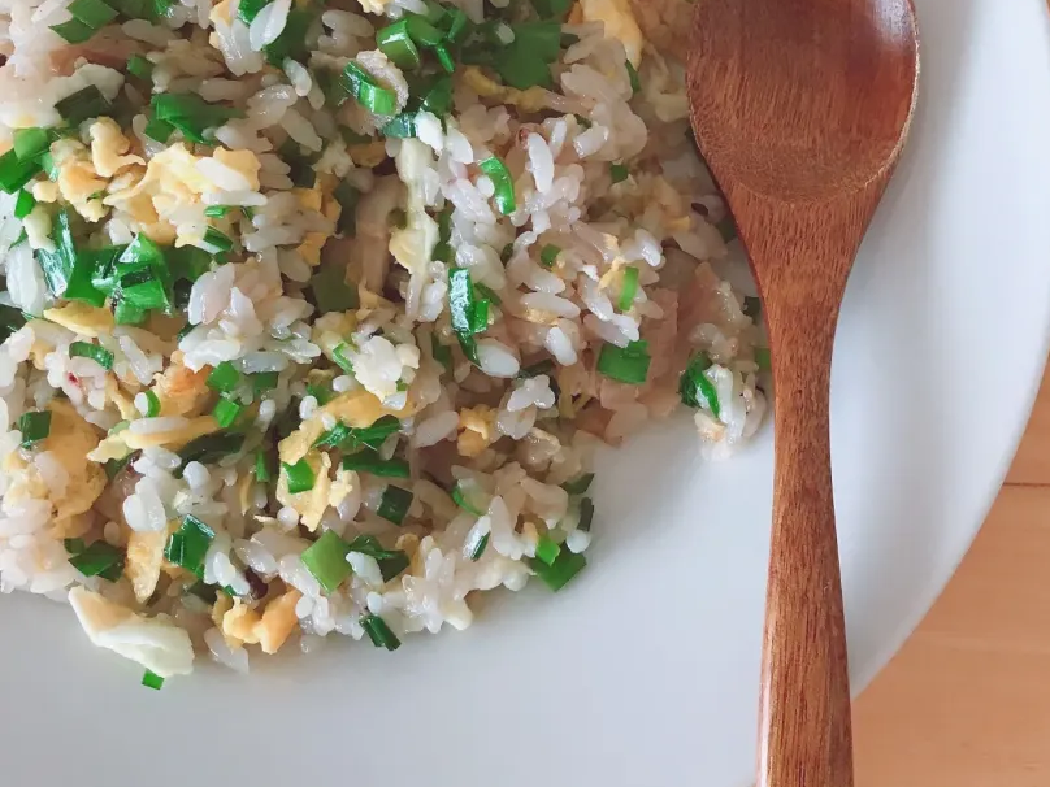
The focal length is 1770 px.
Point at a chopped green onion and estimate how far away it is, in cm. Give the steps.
Location: (191, 114)
Edge pixels: (152, 105), (237, 118)
Size in pixels = √((237 − 152)² + (118 − 105)²) = 86 px
Actual size ≈ 1.5 cm
Depth = focal length × actual size ÷ size in pixels = 1770 × 1.5 ÷ 86 = 30.9 cm
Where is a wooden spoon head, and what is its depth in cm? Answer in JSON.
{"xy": [802, 60], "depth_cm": 32.7}
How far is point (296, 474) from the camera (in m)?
0.312
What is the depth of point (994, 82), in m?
0.315
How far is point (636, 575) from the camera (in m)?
0.311
